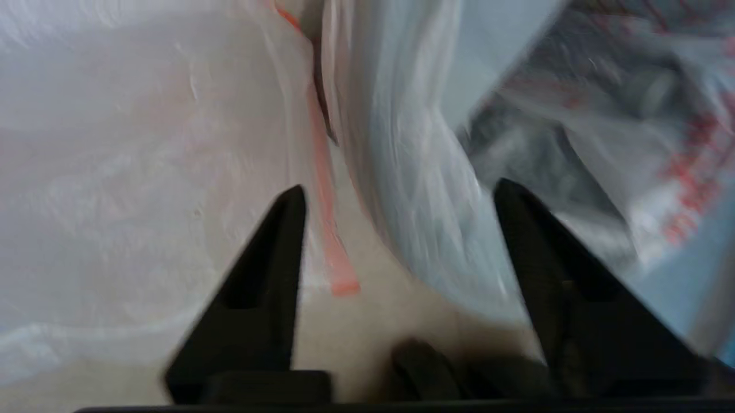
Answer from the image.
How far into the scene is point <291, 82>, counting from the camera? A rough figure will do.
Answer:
29cm.
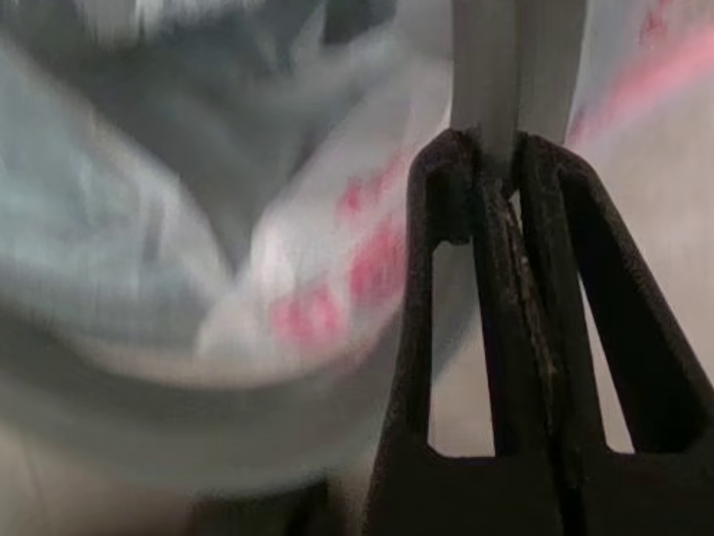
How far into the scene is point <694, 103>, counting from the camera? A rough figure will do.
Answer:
46cm.
